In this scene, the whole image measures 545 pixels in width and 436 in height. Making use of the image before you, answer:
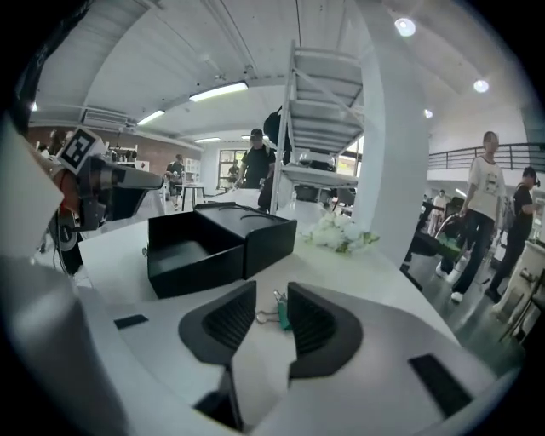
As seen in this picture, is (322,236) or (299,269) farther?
(322,236)

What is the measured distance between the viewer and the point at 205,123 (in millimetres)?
3536

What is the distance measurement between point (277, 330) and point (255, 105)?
12.915 ft

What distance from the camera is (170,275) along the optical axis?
110mm

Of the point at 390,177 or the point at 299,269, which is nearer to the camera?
the point at 299,269

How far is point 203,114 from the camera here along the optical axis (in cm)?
292.6

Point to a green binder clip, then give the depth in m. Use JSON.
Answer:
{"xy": [280, 311], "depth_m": 0.137}

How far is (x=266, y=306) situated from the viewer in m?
0.151

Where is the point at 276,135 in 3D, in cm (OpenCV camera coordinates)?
(1.7, -48.2, 67.8)

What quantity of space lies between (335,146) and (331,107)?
30.29 inches

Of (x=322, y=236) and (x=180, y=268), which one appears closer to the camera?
(x=180, y=268)

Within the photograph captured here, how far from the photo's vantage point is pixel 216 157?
4.681 metres

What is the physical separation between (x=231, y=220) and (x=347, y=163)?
608.7 centimetres

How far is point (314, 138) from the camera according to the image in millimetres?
1146

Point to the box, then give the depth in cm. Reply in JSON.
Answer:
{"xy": [198, 252], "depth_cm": 25.0}

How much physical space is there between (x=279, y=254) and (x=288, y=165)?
0.847m

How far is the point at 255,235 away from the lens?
0.187 meters

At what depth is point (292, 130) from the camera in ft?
3.418

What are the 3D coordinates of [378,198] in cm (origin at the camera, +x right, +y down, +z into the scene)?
(39.5, -7.1, 39.9)
